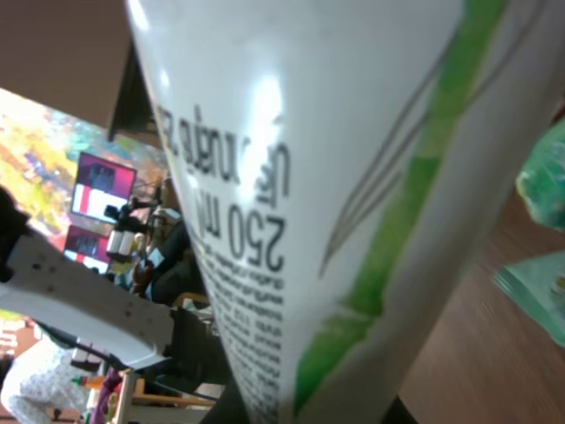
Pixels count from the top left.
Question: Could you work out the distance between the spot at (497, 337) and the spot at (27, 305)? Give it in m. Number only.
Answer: 0.381

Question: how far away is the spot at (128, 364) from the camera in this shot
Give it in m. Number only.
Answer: 0.441

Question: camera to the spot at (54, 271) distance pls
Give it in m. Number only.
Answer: 0.356

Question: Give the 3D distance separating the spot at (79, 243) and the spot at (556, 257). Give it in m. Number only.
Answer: 2.840

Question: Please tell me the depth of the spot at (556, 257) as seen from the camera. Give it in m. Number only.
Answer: 0.179

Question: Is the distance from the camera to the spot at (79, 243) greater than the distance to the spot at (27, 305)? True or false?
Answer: True

